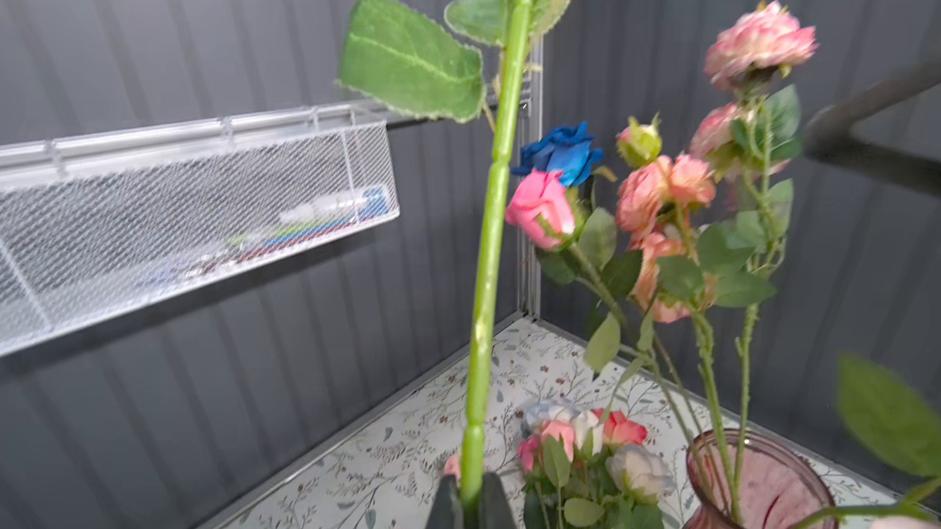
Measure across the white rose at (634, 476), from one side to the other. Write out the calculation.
Physical span: about 5.6 cm
Edges: (623, 491), (651, 456)
Apparent span = sqrt((651 - 623)^2 + (491 - 456)^2) = 45 px
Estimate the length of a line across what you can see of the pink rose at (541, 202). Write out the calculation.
Physical span: about 5.1 cm
Edges: (519, 185), (574, 228)
Apparent span = sqrt((574 - 519)^2 + (228 - 185)^2) = 70 px
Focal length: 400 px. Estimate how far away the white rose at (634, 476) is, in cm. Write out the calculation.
Depth = focal length * physical span / apparent span = 400 * 5.6 / 45 = 49.8 cm
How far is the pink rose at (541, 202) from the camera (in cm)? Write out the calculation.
Depth = focal length * physical span / apparent span = 400 * 5.1 / 70 = 29.1 cm
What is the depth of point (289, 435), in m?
0.626
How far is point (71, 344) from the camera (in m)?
0.417
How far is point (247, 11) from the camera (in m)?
0.440
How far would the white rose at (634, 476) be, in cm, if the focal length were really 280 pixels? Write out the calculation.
Depth = focal length * physical span / apparent span = 280 * 5.6 / 45 = 34.8 cm
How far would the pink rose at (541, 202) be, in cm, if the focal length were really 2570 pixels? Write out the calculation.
Depth = focal length * physical span / apparent span = 2570 * 5.1 / 70 = 187.2 cm
